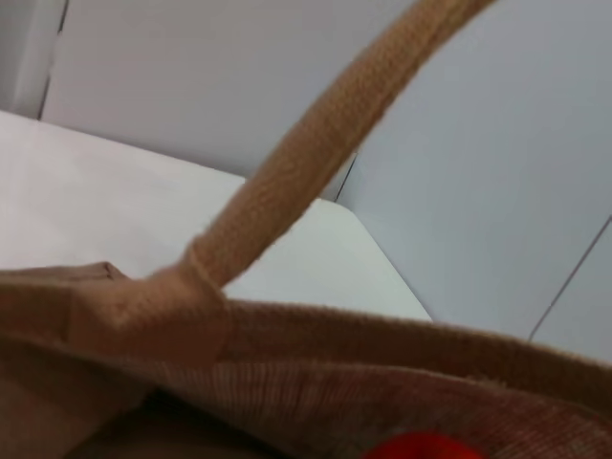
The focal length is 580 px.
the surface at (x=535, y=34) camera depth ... 58.2 cm.
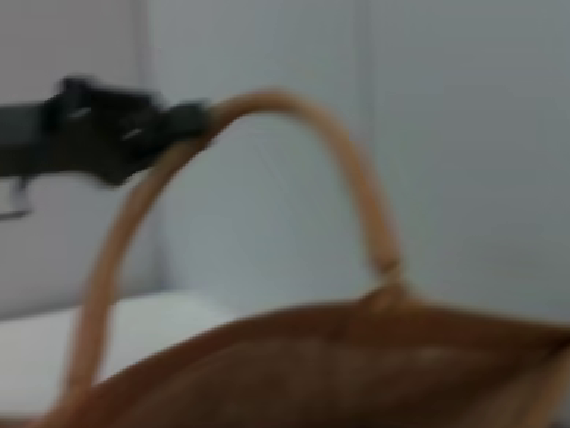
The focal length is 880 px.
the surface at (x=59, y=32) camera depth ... 103.0 cm.
